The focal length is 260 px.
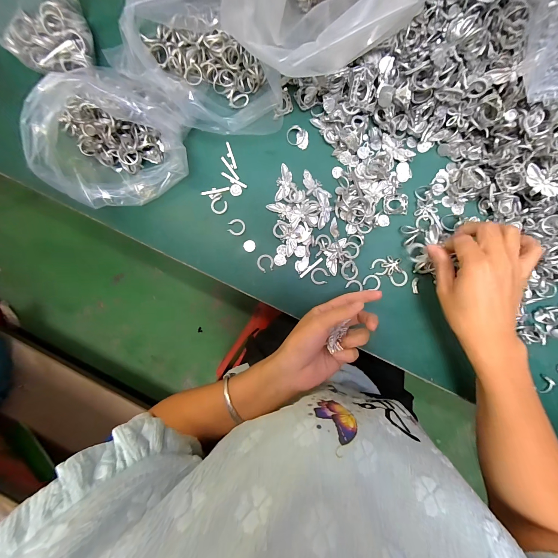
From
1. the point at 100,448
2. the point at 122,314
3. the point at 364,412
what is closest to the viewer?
the point at 100,448

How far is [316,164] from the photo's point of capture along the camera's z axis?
345 mm

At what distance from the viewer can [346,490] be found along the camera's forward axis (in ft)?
0.59

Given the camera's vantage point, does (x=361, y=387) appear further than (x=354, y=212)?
Yes

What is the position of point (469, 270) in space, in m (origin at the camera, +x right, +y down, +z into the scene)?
(0.178, -0.008, 0.248)

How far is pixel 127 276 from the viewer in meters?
1.04

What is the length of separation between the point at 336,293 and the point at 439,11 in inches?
12.61

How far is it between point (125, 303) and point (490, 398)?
44.40 inches

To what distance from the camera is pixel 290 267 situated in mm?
341

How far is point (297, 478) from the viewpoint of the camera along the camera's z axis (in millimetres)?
177

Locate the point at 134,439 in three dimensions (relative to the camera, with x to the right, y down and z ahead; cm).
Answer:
(-10.8, 11.9, 19.3)

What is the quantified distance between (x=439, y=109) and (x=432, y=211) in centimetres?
11.6

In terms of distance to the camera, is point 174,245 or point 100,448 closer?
point 100,448

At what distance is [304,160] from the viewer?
345mm

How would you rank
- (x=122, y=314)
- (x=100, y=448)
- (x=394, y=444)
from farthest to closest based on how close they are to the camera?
(x=122, y=314), (x=394, y=444), (x=100, y=448)

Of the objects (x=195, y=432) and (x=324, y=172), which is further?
(x=324, y=172)

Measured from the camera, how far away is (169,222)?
1.123 ft

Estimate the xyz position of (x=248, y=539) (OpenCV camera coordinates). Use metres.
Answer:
(-0.018, 0.146, 0.146)

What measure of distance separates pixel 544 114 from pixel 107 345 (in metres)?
1.26

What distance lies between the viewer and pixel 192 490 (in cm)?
17.4

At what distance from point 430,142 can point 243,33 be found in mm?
252

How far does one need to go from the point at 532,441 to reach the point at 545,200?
260 millimetres

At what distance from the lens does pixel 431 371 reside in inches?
13.23
